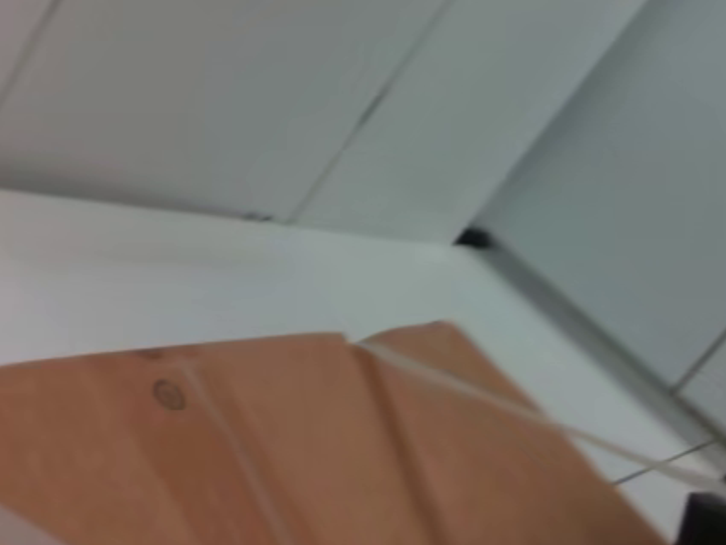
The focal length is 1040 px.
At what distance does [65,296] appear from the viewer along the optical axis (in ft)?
2.491

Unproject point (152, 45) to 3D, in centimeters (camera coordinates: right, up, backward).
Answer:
(-17.1, 18.6, -84.0)

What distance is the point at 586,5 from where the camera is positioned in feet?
4.044

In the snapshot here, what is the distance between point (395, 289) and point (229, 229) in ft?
0.739

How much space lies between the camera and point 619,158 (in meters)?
1.380

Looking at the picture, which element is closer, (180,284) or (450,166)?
(180,284)

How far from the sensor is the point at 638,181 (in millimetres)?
1367

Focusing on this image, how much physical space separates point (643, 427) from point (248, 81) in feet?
2.121

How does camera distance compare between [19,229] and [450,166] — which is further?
[450,166]

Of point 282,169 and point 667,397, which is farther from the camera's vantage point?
point 667,397

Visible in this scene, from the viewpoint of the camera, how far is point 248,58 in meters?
0.924

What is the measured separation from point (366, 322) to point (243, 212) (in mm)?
176

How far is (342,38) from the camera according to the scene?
0.986 m

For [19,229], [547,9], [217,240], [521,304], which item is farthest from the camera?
[521,304]

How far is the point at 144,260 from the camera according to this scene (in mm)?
880

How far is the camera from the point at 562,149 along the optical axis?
4.682 feet

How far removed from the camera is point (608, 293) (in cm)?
139.5

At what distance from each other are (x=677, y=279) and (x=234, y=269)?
637 millimetres

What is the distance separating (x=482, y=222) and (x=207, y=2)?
0.754m

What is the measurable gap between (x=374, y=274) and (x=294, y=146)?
0.642 feet

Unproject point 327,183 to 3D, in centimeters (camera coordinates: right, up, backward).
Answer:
(-4.0, 9.9, -114.8)

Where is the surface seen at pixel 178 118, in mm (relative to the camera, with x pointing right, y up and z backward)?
(-165, 138, -921)

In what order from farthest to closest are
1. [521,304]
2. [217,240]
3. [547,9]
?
[521,304]
[547,9]
[217,240]
